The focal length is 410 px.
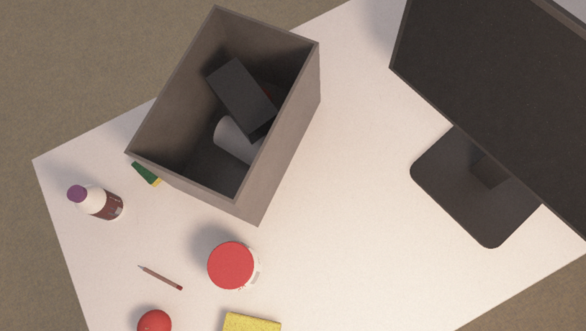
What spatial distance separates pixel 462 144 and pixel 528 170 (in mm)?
200

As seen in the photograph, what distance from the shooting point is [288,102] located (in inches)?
25.79

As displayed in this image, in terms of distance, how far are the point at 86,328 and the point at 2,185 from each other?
0.79m

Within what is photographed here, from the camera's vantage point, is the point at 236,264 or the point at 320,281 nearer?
the point at 236,264

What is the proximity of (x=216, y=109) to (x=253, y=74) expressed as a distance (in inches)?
4.44

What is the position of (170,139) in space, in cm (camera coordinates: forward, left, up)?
(75.8, 22.4, 4.8)

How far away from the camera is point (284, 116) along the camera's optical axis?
0.67 meters

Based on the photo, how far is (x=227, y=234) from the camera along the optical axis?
82.0 centimetres

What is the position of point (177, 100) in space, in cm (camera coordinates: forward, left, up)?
(72.4, 20.2, 11.4)

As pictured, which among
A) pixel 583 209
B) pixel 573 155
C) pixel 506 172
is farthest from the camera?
pixel 506 172

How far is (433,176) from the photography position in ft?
2.67

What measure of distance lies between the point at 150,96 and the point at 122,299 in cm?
138.5

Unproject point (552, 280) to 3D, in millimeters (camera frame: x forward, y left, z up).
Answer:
(1617, -1016, -450)

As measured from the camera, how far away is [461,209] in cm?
79.0

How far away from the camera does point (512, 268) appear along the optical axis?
0.76 meters

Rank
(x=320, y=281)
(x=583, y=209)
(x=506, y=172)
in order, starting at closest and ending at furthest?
(x=583, y=209) → (x=506, y=172) → (x=320, y=281)

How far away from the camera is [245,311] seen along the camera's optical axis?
77.5 cm

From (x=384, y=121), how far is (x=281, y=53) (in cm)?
26.4

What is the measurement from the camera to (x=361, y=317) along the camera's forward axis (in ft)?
2.48

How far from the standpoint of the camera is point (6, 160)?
1.95 m

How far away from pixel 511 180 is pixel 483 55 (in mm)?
356

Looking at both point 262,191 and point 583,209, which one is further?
point 262,191
